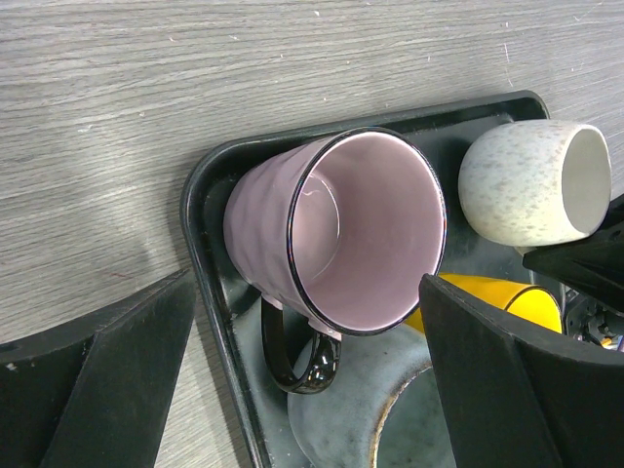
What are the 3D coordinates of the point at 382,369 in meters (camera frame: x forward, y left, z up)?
(0.183, -0.034, -0.064)

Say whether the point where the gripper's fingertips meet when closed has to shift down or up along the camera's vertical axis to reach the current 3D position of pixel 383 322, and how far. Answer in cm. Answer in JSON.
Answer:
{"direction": "down", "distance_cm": 2.1}

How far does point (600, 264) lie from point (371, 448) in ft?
0.73

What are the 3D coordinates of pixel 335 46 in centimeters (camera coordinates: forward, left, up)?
(24.8, -1.5, 12.4)

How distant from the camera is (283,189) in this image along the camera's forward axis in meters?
0.15

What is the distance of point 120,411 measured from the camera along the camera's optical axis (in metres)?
0.09

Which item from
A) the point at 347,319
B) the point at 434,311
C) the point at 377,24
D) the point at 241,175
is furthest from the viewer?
the point at 377,24

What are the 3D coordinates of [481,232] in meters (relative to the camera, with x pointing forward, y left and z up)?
(0.304, -0.135, 0.003)

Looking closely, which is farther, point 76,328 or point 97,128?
point 97,128

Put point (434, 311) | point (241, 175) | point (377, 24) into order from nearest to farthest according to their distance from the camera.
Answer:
point (434, 311) → point (241, 175) → point (377, 24)

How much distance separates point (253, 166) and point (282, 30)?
8.5cm

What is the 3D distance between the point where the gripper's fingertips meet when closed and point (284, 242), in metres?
0.02

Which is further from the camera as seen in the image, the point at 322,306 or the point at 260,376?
the point at 260,376

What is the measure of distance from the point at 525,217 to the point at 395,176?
13.0cm

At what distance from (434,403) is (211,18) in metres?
0.26

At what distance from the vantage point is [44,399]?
0.215 feet

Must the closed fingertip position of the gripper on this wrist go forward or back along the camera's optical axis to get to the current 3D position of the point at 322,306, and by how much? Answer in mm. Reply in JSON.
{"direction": "forward", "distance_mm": 39}

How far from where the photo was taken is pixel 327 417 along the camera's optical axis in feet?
0.61

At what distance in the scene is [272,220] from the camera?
0.15 metres

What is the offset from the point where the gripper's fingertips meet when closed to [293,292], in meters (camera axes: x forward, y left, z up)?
(0.000, 0.005, -0.005)

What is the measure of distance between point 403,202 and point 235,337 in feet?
0.40

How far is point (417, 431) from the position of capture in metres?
0.24

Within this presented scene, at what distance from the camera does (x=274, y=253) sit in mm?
150

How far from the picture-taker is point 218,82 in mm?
209

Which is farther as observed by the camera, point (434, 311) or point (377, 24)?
point (377, 24)

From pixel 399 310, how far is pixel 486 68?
26.3cm

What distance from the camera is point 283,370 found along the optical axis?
180mm
